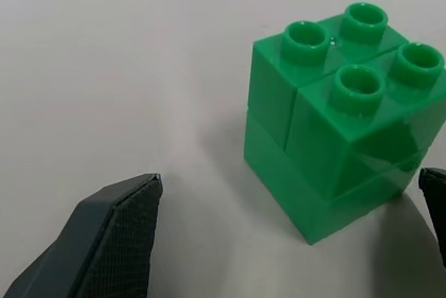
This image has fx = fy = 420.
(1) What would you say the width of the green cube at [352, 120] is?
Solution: 4.9 centimeters
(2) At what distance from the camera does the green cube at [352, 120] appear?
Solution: 7.5 centimeters
